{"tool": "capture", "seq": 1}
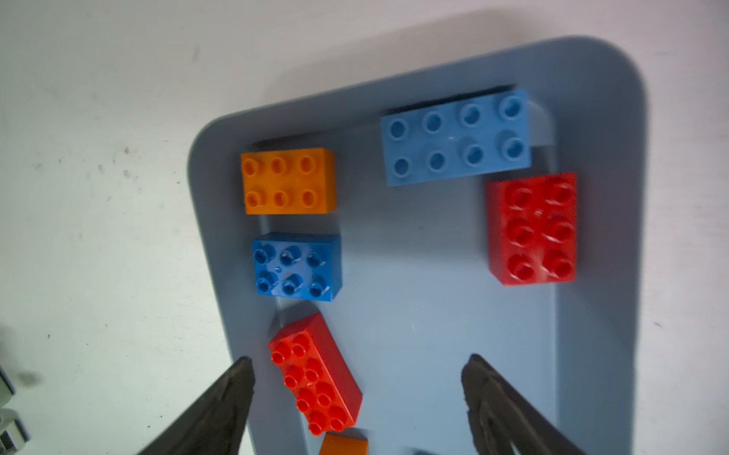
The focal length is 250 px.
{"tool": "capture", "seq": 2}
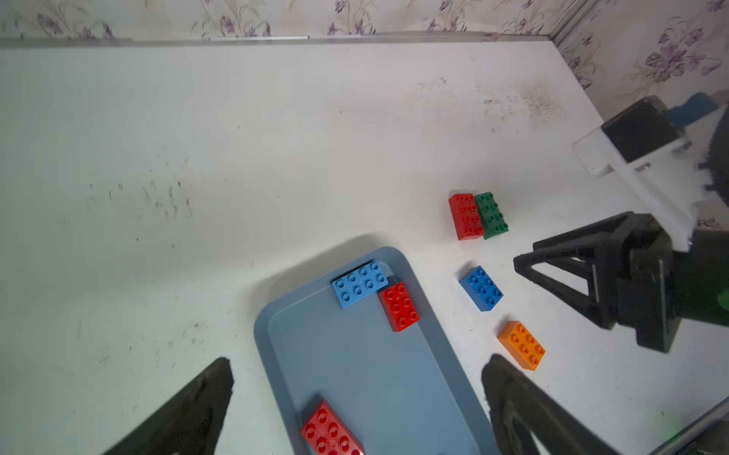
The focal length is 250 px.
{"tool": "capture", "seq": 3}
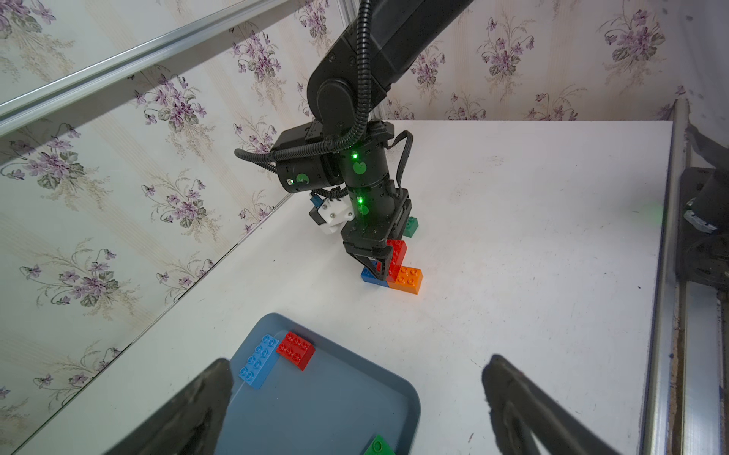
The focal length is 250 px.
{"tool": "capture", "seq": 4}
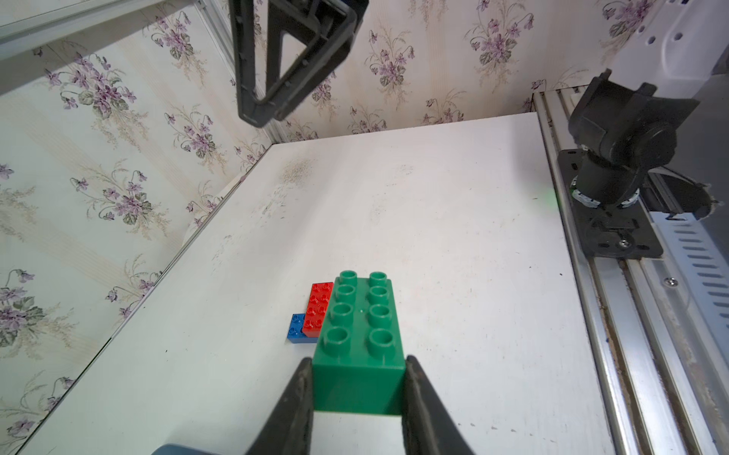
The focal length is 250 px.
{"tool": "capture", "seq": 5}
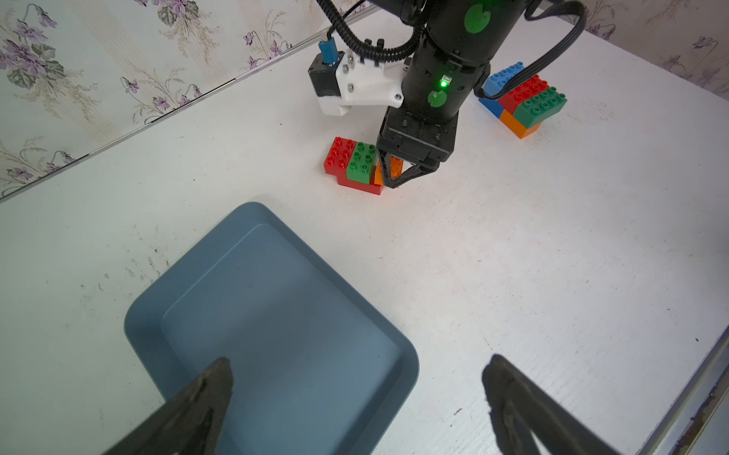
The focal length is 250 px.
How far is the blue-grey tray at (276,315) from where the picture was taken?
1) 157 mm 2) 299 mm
2)

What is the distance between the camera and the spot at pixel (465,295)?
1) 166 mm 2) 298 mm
2)

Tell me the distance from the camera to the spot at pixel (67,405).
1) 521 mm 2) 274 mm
2)

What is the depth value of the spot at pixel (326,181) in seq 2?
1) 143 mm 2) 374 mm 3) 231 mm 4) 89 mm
2)

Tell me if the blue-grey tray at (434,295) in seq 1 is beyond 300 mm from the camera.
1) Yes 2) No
2)

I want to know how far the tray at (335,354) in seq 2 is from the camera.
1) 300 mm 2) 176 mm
1)

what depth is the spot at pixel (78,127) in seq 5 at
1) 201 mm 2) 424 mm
2)

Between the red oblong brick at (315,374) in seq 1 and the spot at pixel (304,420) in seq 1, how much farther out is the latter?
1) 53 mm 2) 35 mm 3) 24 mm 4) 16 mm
2)

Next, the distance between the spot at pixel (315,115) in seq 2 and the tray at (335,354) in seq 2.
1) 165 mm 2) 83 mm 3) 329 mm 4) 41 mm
3)

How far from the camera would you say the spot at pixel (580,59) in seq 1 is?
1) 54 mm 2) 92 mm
2)

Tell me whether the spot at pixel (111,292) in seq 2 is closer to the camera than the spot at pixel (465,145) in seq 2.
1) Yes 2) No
1)

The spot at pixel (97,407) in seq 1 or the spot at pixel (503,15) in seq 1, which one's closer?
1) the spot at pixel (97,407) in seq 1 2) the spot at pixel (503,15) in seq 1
2)

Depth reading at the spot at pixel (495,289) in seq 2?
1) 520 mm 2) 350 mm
2)

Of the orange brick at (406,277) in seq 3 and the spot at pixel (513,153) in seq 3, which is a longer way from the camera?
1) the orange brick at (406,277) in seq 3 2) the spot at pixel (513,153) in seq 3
2)

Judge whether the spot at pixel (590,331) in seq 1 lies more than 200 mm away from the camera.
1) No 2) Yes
1)

